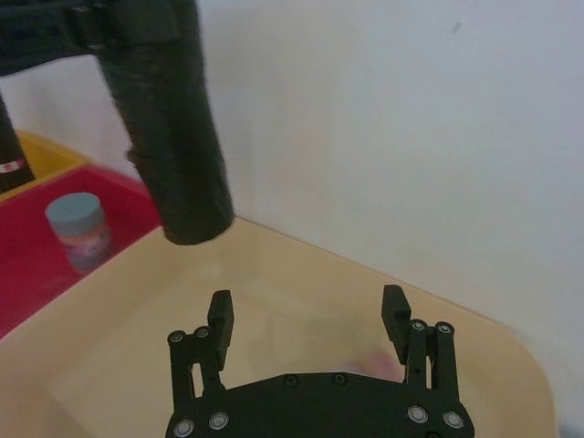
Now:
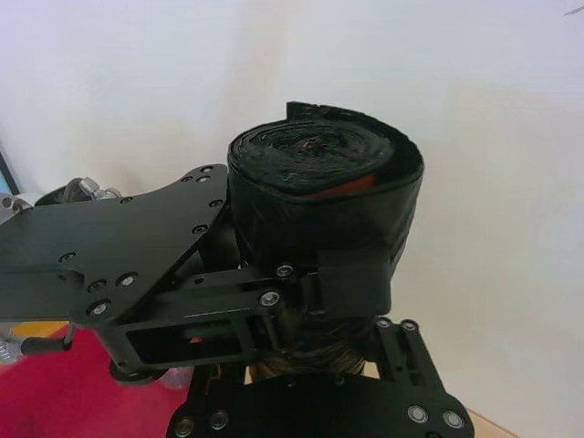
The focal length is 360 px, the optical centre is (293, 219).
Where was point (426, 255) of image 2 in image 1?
[294, 114]
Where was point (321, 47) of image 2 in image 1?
out of view
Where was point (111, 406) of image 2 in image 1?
[23, 292]
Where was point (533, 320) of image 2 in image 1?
[372, 157]
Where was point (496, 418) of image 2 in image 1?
[359, 258]
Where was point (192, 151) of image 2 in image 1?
hidden
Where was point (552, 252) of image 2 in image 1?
[377, 90]
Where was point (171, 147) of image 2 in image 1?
hidden
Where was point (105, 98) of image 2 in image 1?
out of view
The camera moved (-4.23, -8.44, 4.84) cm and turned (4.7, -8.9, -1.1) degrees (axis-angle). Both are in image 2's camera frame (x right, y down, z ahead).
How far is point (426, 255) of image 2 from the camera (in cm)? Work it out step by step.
In image 1: (294, 114)
Lens distortion: small
Without the rotation = (294, 114) rotated by (-4.7, 8.9, 1.1) degrees = (352, 145)
Parallax in y = 145 − 255 = -110 px
Pixels from centre = 145 − 219 = -74 px
Depth = (focal length × move down − pixels from centre × move ahead) / parallax = (360 × (-8.44) − (-74) × 4.84) / (-110) = (-3038.4 − (-358.16)) / (-110) = -2680.24 / (-110) = 24.4 cm
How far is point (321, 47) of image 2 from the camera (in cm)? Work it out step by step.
In image 1: out of view, so can't triangulate
Estimated depth ≈ 22.2 cm
